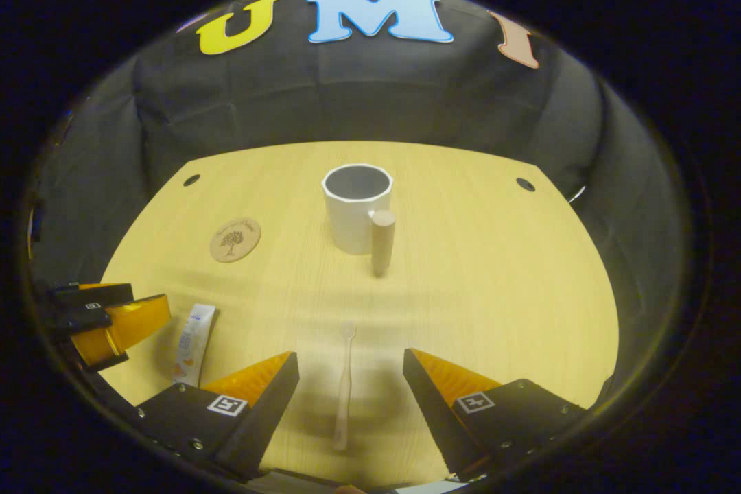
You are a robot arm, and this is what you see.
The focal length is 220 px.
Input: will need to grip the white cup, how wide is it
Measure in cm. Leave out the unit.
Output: 6.7
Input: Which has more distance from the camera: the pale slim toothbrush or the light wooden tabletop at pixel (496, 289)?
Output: light wooden tabletop
